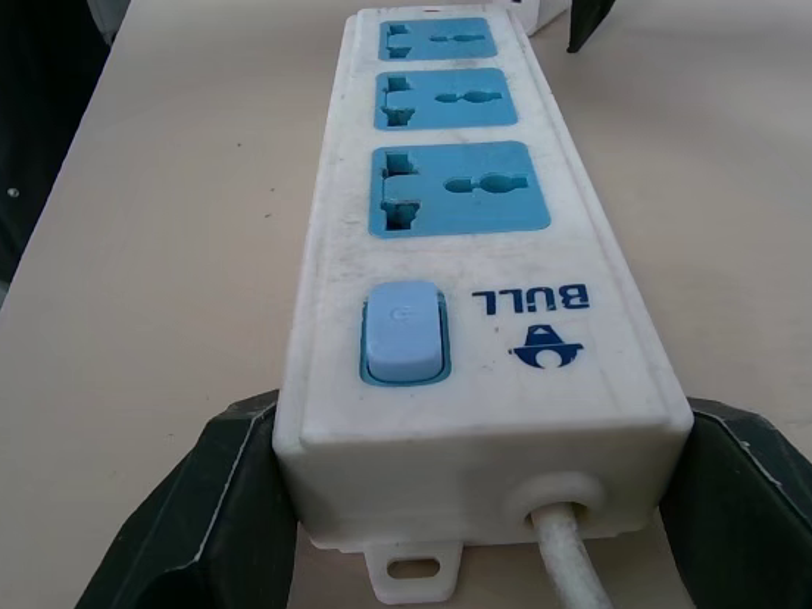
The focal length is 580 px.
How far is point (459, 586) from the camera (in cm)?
9.8
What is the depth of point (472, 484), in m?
0.080
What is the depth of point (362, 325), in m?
0.085
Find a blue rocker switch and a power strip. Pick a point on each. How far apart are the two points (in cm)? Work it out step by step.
Blue rocker switch: pixel (402, 309), depth: about 8.3 cm
Power strip: pixel (478, 378), depth: about 7.8 cm
Offset across the image: about 1.4 cm
Depth offset = 8.3 - 7.8 = 0.5 cm
Total distance = sqrt(offset across the image^2 + depth offset^2) = sqrt(1.4^2 + 0.5^2) = 1.5 cm
